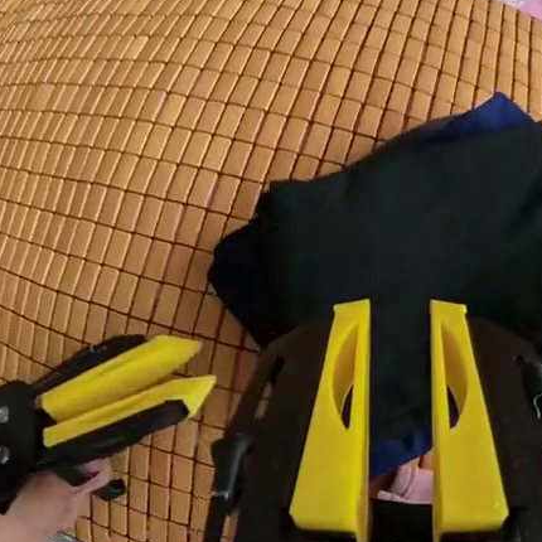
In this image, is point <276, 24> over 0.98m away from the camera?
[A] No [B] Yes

A

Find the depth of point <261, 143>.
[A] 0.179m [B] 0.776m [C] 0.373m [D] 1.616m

C

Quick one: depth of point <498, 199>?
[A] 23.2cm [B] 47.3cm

A

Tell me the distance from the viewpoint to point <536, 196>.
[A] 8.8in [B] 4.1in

A

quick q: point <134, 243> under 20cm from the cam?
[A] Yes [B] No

B

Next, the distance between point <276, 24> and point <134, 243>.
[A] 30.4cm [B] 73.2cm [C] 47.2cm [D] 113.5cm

A

